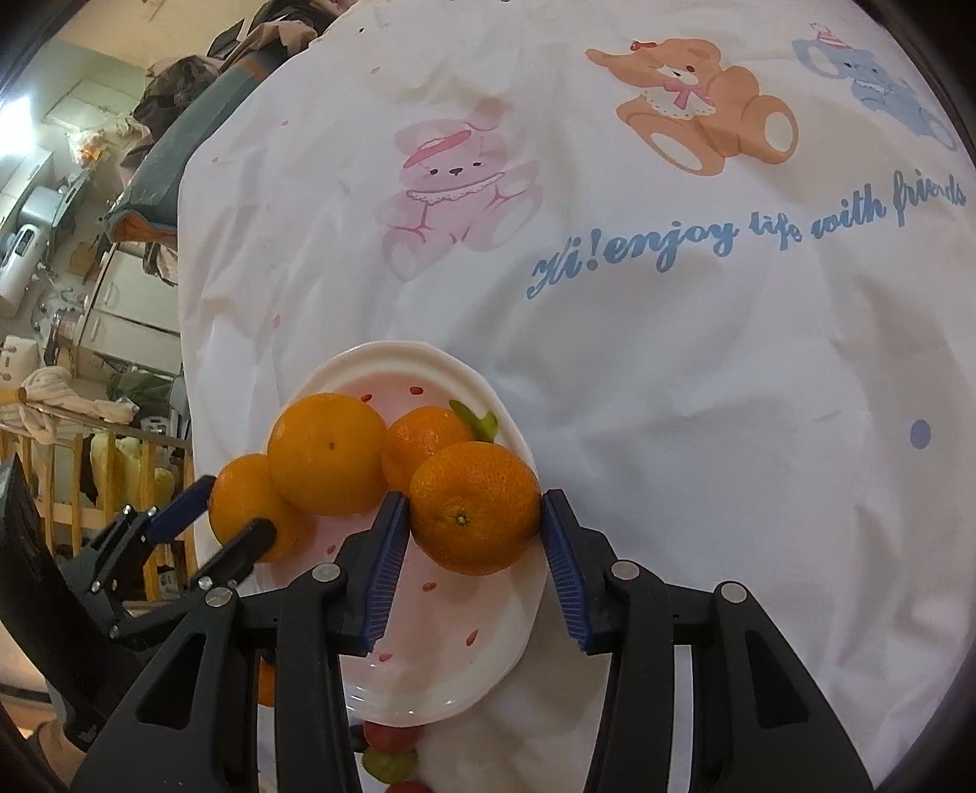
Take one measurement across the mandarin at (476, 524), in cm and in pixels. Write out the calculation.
True span ≈ 4.2 cm
Endpoints: (469, 441), (481, 575)
Apparent span = √((481 - 469)² + (575 - 441)²) = 135 px
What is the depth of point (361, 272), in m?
0.222
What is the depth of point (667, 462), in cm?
11.8
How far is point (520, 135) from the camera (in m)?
0.183
